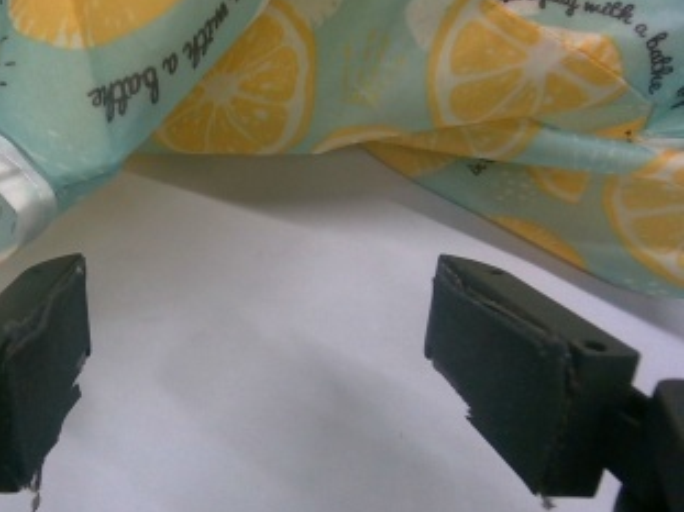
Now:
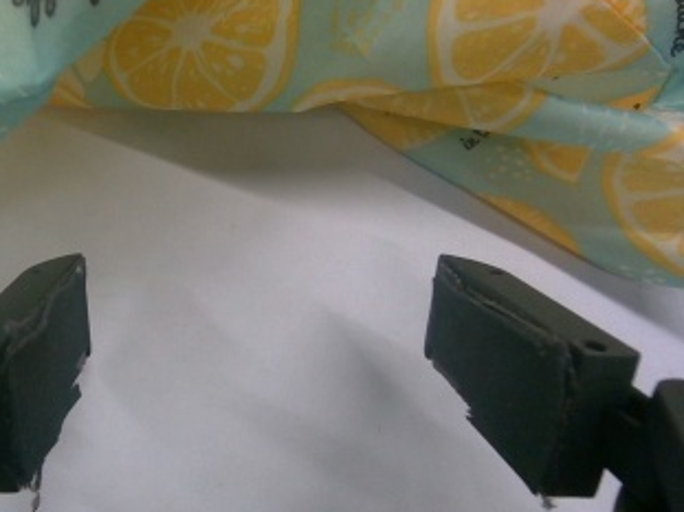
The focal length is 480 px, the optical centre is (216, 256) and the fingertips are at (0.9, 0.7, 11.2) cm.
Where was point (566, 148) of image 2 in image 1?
[565, 172]
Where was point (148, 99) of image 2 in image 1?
[183, 146]
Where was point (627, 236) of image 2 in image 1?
[629, 250]
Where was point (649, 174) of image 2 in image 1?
[645, 193]
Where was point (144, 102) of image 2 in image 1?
[179, 148]
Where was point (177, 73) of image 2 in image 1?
[209, 124]
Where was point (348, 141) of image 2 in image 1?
[366, 173]
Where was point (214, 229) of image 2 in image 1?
[245, 255]
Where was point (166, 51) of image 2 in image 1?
[199, 106]
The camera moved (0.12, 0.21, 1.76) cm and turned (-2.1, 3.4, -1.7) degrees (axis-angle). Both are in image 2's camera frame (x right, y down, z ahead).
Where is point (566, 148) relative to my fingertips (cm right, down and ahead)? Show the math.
Match in image 1: (565, 172)
Lens distortion: small
With the camera's turn undone = (565, 172) rotated by (2.1, -3.4, 1.7) degrees = (528, 167)
Disparity in x = 528 − 566 = -38 px
Pixels from centre = 528 − 216 = 312 px
Depth = (focal length × move right − pixels from centre × move ahead) ÷ disparity = (480 × 0.12 − 312 × 1.76) ÷ (-38) = (57.6 − 549.12) ÷ (-38) = -491.52 ÷ (-38) = 12.9 cm
Right of the camera = (x − centre x) × depth ÷ focal length = (566 − 216) × 12.9 ÷ 480 = 9.4 cm
Down from the camera = (y − centre y) × depth ÷ focal length = (148 − 256) × 12.9 ÷ 480 = -2.9 cm
Offset = (right, down, depth) − fingertips = (9.4, -2.9, 12.9) − (0.9, 0.7, 11.2) = (8.5, -3.6, 1.7) cm
Between the fingers? no
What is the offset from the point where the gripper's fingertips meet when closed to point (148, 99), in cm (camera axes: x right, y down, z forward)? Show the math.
Match in image 1: (183, 146)
Lens distortion: small
With the camera's turn undone = (183, 146) rotated by (2.1, -3.4, 1.7) degrees = (157, 125)
Disparity in y = 125 − 99 = 26 px
Pixels from centre = 125 − 256 = -131 px
Depth = (focal length × move down − pixels from centre × move ahead) ÷ disparity = (480 × 0.21 − (-131) × 1.76) ÷ 26 = (100.8 − (-230.56)) ÷ 26 = 331.36 ÷ 26 = 12.7 cm
Right of the camera = (x − centre x) × depth ÷ focal length = (148 − 216) × 12.7 ÷ 480 = -1.8 cm
Down from the camera = (y − centre y) × depth ÷ focal length = (99 − 256) × 12.7 ÷ 480 = -4.2 cm
Offset = (right, down, depth) − fingertips = (-1.8, -4.2, 12.7) − (0.9, 0.7, 11.2) = (-2.7, -4.9, 1.5) cm
Between the fingers? no
